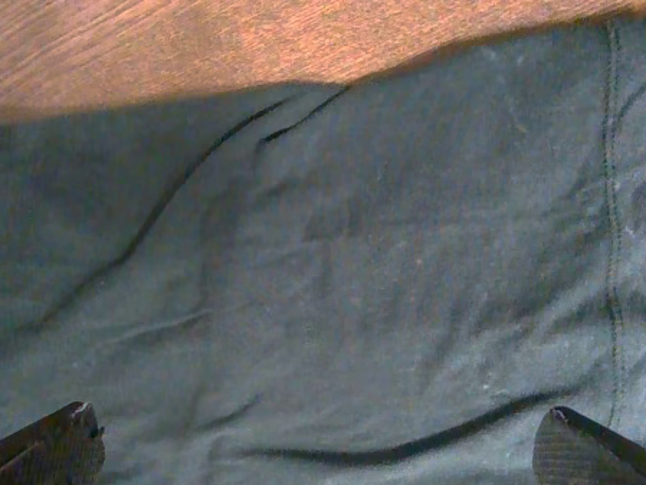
Input: How far does the fabric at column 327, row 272 sit to either side of the jaws in centimeters?
Output: right by 0.4 centimeters
Input: How far is it, along the gripper's heading, from the fingertips to the fabric in centimeters?
Output: about 14.4 centimeters
